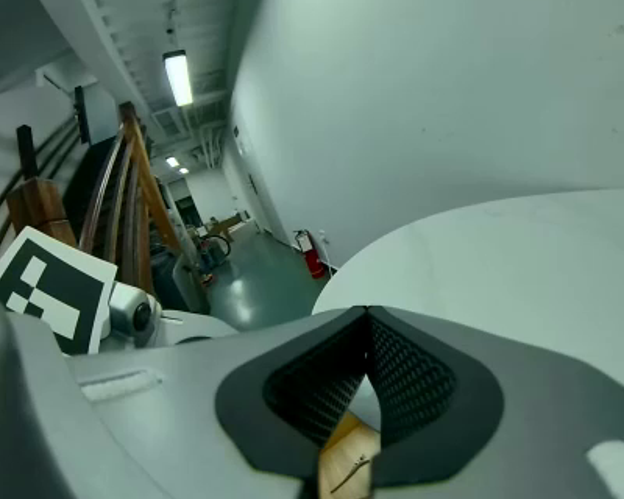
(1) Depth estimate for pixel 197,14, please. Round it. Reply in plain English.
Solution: The camera's distance to pixel 197,14 comes out to 1.4 m.
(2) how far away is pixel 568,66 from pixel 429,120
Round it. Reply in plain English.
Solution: The direct distance between pixel 429,120 and pixel 568,66 works out to 0.4 m.
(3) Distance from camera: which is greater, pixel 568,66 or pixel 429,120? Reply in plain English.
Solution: Of pixel 568,66 and pixel 429,120, the one with the larger depth is pixel 429,120.
